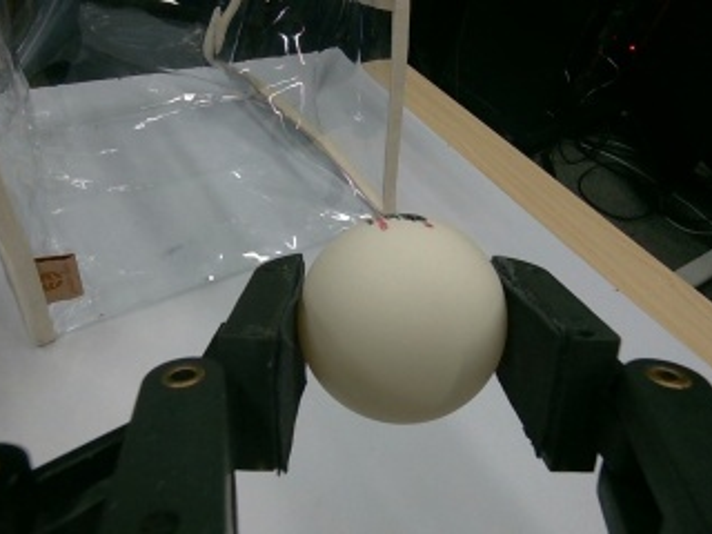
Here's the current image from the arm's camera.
Looking at point x=544, y=43 and point x=637, y=147, the one further back is point x=637, y=147.
Looking through the camera, point x=21, y=366 is about ten inches away.
Going straight from point x=414, y=401 to point x=21, y=366 covers ten inches.
In this image, the depth of point x=512, y=314 is roughly three inches.
The camera sees point x=673, y=332 at a depth of fifteen inches.
Comparing point x=414, y=401 and point x=581, y=170, the smaller distance from the camera belongs to point x=414, y=401.
